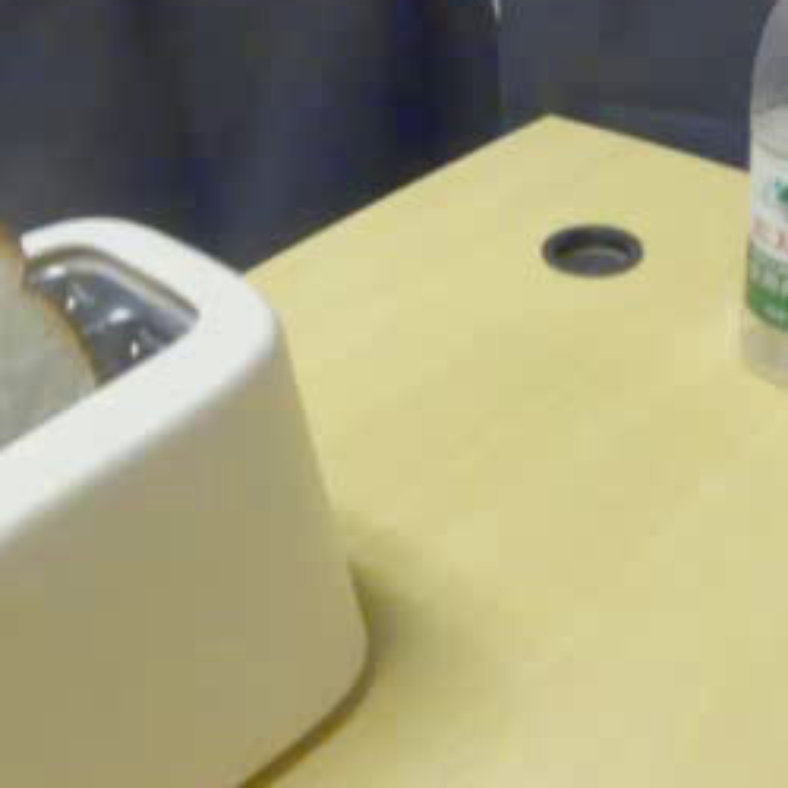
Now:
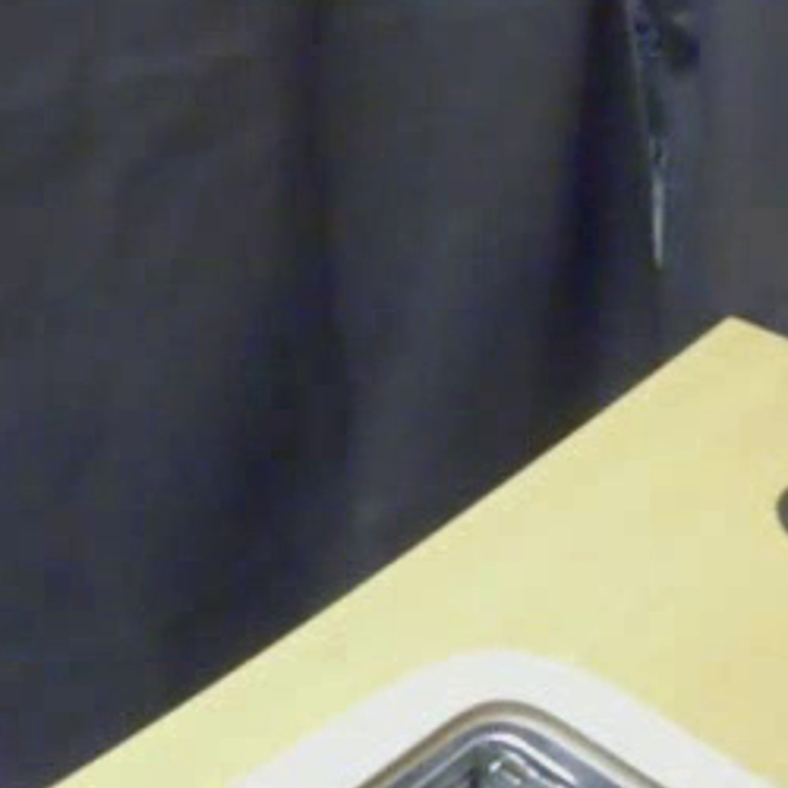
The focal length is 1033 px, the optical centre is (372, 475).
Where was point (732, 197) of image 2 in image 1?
[531, 11]
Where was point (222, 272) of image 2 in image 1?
[77, 104]
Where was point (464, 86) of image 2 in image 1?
out of view
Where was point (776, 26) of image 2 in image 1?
out of view
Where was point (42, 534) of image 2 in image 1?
out of view
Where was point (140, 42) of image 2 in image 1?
out of view
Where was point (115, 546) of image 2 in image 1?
hidden
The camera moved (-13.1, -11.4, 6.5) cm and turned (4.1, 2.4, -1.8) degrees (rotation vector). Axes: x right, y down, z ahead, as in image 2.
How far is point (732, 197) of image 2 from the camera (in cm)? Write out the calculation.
Same point in image 1: (531, 11)
Lens distortion: too large to triangulate
Depth ≈ 63.1 cm
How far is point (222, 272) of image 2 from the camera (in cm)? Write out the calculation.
Same point in image 1: (77, 104)
Lens distortion: too large to triangulate
Depth ≈ 58.5 cm
